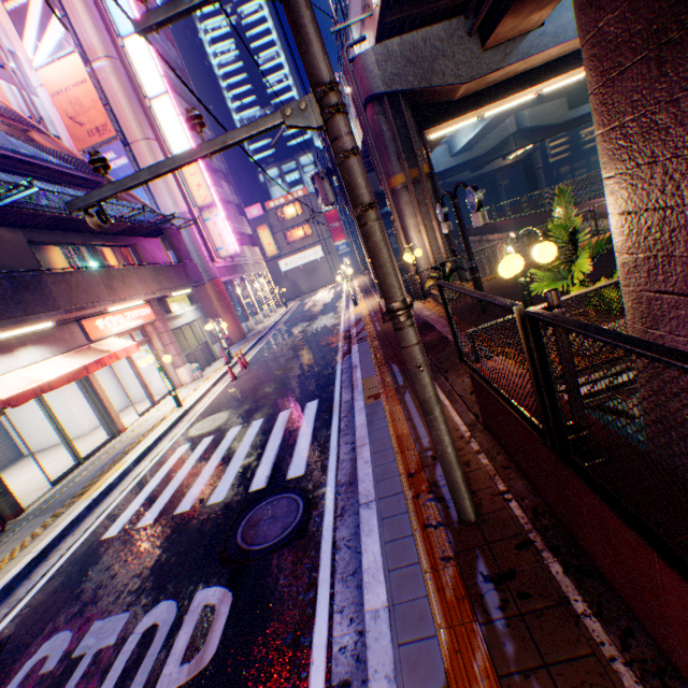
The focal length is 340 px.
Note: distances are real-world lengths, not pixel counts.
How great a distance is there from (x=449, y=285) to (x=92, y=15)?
28.3 m

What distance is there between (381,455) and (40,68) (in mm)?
29163

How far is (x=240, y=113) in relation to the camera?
221 feet

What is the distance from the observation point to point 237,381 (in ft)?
46.8

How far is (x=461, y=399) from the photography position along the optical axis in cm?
588

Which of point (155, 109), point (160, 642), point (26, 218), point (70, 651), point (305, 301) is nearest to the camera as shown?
point (160, 642)

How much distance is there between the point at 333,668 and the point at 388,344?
829 centimetres

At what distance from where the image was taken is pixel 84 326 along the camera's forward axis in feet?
37.4

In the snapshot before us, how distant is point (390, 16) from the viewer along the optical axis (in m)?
11.2

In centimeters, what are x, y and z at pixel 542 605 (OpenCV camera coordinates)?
(154, 203, 267)

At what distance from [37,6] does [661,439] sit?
31189mm

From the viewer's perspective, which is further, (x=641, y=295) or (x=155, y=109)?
(x=155, y=109)

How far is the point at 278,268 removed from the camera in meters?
47.4

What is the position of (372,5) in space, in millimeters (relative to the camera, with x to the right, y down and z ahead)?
(899, -10673, 10859)

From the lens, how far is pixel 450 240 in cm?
1505

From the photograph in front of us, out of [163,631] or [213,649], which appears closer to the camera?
[213,649]

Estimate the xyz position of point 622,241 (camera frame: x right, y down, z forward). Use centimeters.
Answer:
(285, -105, 351)

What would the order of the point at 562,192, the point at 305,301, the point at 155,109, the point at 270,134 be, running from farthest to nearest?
the point at 270,134 > the point at 305,301 > the point at 155,109 > the point at 562,192

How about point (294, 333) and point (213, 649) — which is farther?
point (294, 333)

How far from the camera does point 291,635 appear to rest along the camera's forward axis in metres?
3.38

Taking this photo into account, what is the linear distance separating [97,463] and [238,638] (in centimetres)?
878

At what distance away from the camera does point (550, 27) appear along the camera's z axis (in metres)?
11.9

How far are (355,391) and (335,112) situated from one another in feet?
20.1
